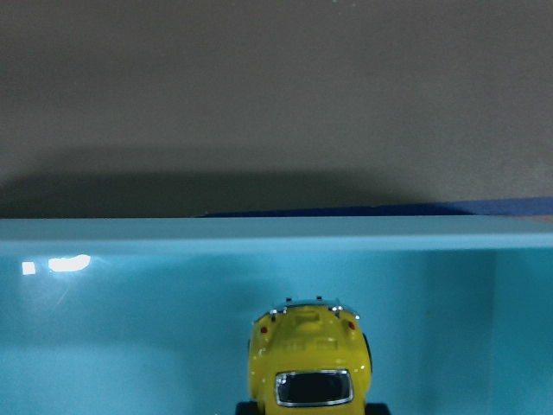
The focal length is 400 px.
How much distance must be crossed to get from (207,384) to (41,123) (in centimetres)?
16.8

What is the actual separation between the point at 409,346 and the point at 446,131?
12.3 cm

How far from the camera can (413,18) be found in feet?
0.702

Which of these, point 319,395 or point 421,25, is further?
point 421,25

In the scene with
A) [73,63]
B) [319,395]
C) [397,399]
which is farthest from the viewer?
[397,399]

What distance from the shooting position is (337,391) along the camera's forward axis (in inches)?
5.20

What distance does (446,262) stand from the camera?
225 millimetres

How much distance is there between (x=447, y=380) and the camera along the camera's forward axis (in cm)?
23.2

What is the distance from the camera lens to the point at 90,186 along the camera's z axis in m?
0.215

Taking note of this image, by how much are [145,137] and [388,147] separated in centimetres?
13.2

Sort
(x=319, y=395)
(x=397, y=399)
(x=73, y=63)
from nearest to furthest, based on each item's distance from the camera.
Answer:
(x=319, y=395), (x=73, y=63), (x=397, y=399)

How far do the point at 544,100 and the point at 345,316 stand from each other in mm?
174

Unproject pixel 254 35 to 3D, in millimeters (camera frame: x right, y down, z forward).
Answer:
(-11, -90, 212)

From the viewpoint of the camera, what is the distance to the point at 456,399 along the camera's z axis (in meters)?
0.233

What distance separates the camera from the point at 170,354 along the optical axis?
8.74 inches

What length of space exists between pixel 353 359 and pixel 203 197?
120mm

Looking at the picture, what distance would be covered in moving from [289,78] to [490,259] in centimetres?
15.1

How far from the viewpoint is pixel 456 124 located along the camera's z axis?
22.0 centimetres

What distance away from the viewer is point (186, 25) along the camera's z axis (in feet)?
0.686

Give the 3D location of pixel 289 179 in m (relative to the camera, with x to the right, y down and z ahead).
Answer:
(0.008, -0.015, 0.220)

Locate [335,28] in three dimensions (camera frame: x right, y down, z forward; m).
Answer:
(0.032, -0.095, 0.213)

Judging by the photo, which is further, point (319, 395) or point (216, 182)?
point (216, 182)
